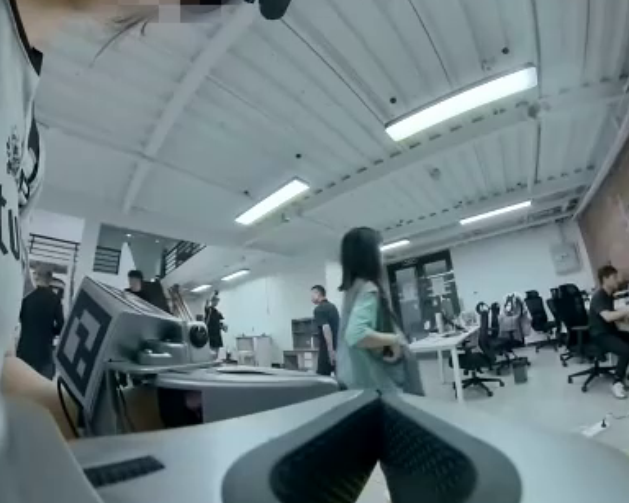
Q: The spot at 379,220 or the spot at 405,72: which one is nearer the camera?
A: the spot at 405,72
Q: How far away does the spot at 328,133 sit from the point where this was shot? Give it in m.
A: 2.18 m
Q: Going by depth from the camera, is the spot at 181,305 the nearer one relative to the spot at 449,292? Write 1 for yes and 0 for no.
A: 0
